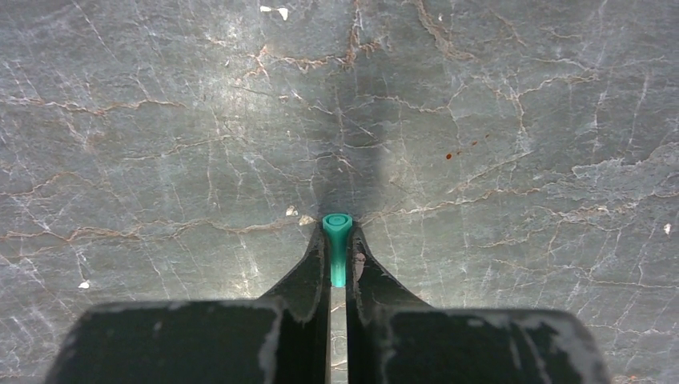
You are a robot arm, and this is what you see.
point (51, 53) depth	0.115 meters
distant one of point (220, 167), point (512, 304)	Point (512, 304)
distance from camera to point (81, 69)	0.118 meters
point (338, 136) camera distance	0.131 meters
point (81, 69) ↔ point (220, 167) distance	0.056 meters
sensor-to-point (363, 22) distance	0.113 meters
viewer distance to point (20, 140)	0.129 meters
